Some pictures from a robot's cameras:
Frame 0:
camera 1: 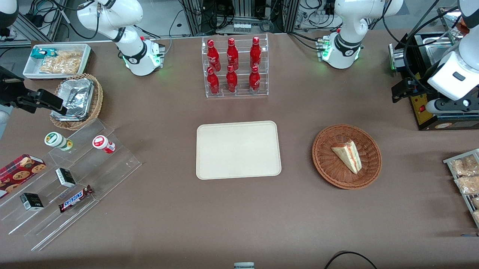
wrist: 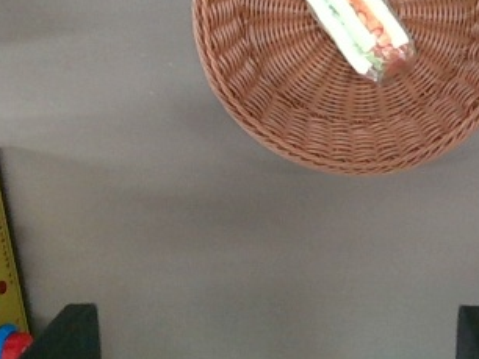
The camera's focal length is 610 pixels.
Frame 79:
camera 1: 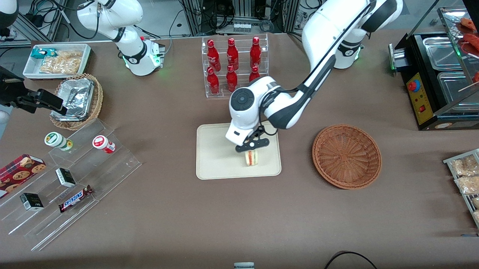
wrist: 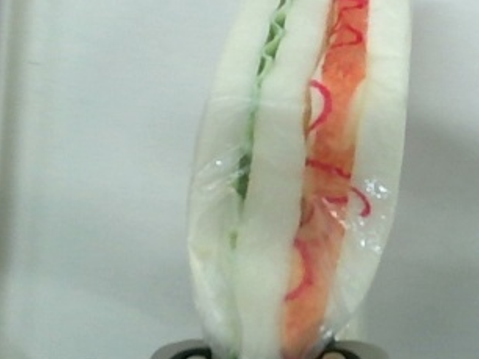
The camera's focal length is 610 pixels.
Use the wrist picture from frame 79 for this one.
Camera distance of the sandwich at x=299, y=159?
13.9 centimetres
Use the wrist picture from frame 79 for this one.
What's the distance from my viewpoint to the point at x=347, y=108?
14.3 centimetres
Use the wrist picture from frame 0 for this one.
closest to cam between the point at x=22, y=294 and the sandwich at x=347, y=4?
the sandwich at x=347, y=4
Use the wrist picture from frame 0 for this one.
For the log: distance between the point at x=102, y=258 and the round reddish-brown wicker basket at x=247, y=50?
29.0 centimetres
